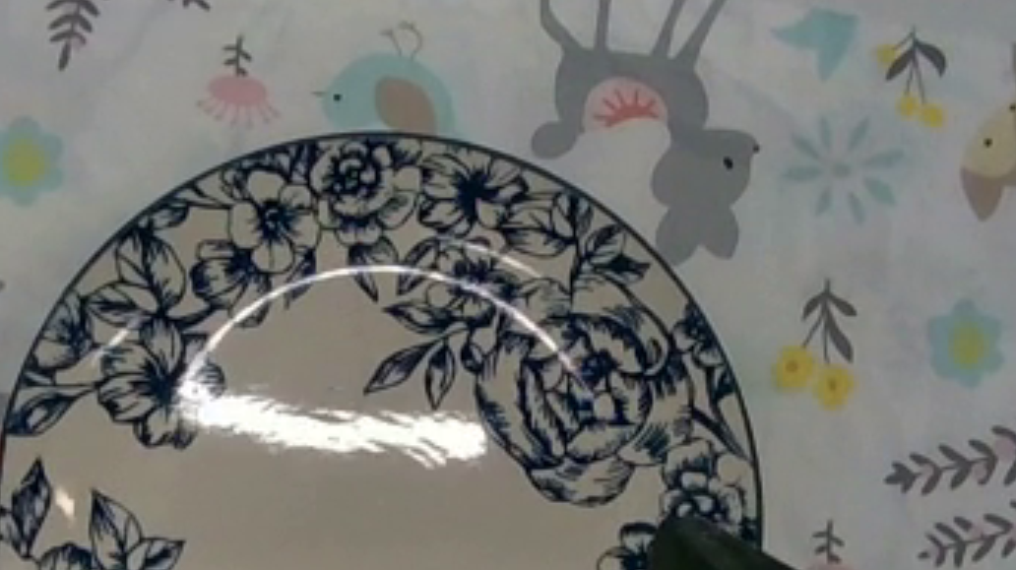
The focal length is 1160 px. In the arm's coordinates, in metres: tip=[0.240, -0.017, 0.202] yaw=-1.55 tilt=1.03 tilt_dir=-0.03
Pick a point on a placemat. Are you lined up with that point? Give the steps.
Placemat: at (955, 314)
Going straight down, the gripper lands at: (281, 558)
Gap right in the picture ≈ 0.210 m
Gap up in the picture ≈ 0.077 m
Picture right, in the arm's axes = (cos(yaw), sin(yaw)) = (cos(-1.55), sin(-1.55)) = (0.021, -1.000)
Picture up, in the arm's axes = (-sin(yaw), cos(yaw)) = (1.000, 0.021)
Move = gap right × picture right + gap up × picture up = 0.210 × (0.021, -1.000) + 0.077 × (1.000, 0.021) = (0.081, -0.208) m
New position = tip + move = (0.240, -0.017) + (0.081, -0.208) = (0.321, -0.225) m
Length of the move = √(0.081² + (-0.208)²) = 0.223 m
Lined up (within 0.02 m)? 0.223 ≥ 0.02, so no
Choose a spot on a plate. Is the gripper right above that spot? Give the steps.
Plate: at (379, 536)
Going straight down, the gripper lands at: (281, 558)
Gap right in the picture ≈ 0.028 m
Gap up in the picture ≈ 0.007 m
Picture right, in the arm's axes = (cos(yaw), sin(yaw)) = (cos(-1.55), sin(-1.55)) = (0.021, -1.000)
Picture up, in the arm's axes = (-sin(yaw), cos(yaw)) = (1.000, 0.021)
Move = gap right × picture right + gap up × picture up = 0.028 × (0.021, -1.000) + 0.007 × (1.000, 0.021) = (0.008, -0.028) m
New position = tip + move = (0.240, -0.017) + (0.008, -0.028) = (0.248, -0.045) m
Length of the move = √(0.008² + (-0.028)²) = 0.029 m
Lined up (within 0.02 m)? 0.029 ≥ 0.02, so no
